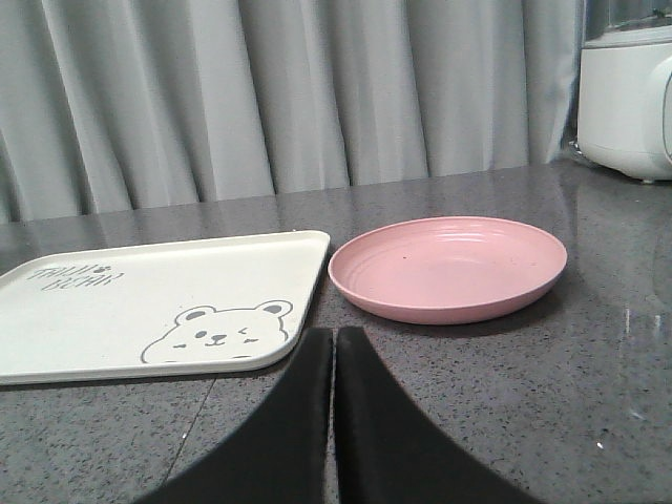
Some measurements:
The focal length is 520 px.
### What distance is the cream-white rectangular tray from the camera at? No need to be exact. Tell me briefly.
That's 0.47 metres.

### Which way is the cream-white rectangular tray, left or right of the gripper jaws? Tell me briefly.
I'd say left.

